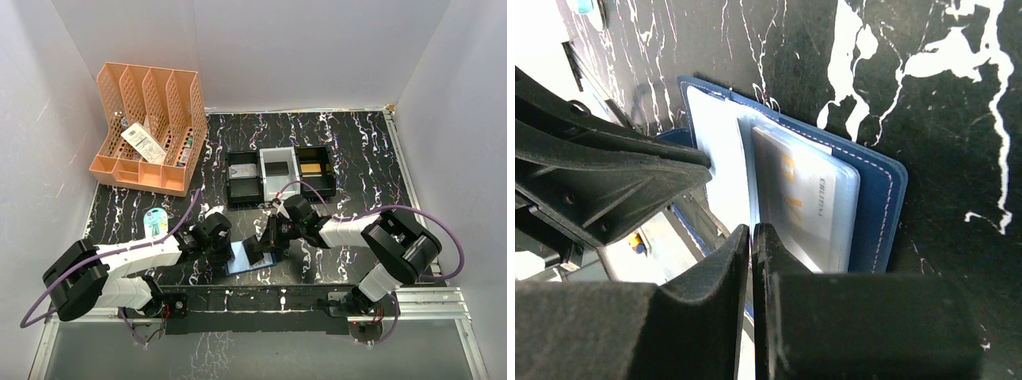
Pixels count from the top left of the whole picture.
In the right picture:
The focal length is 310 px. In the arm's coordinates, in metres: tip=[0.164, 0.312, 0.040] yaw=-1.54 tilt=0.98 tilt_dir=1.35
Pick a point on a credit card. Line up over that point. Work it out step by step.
Credit card: at (808, 197)
Spot straight below the gripper: (778, 215)
Error right in the picture: about 0.020 m
Error up in the picture: about 0.025 m
Picture right, in the arm's axes = (cos(yaw), sin(yaw)) = (cos(-1.54), sin(-1.54)) = (0.031, -1.000)
Picture up, in the arm's axes = (-sin(yaw), cos(yaw)) = (1.000, 0.031)
Move = error right * picture right + error up * picture up = 0.020 * (0.031, -1.000) + 0.025 * (1.000, 0.031) = (0.026, -0.019) m
New position = tip + move = (0.164, 0.312) + (0.026, -0.019) = (0.190, 0.293) m
Length of the move = sqrt(0.026^2 + (-0.019)^2) = 0.032 m
Already lined up (within 0.02 m)? 0.032 >= 0.02, so no
